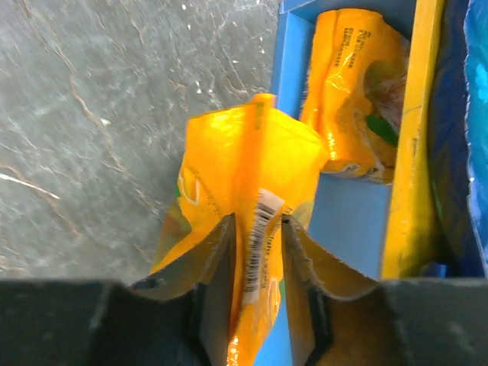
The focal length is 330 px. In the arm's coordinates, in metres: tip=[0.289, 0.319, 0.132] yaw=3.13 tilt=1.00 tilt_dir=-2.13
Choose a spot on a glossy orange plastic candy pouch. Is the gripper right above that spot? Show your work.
Glossy orange plastic candy pouch: at (246, 164)
Where the gripper would land: (258, 221)
Offset right in the image ≈ -0.003 m
Offset up in the image ≈ 0.026 m
Image right, in the arm's axes = (cos(yaw), sin(yaw)) = (cos(3.13), sin(3.13)) = (-1.000, 0.012)
Image up, in the arm's axes = (-sin(yaw), cos(yaw)) = (-0.012, -1.000)
Move = offset right × image right + offset up × image up = -0.003 × (-1.000, 0.012) + 0.026 × (-0.012, -1.000) = (0.003, -0.026) m
Target = tip + move = (0.289, 0.319) + (0.003, -0.026) = (0.292, 0.293) m
Distance to move = √(0.003² + (-0.026)²) = 0.026 m
Lined up (within 0.02 m)? 0.026 ≥ 0.02, so no
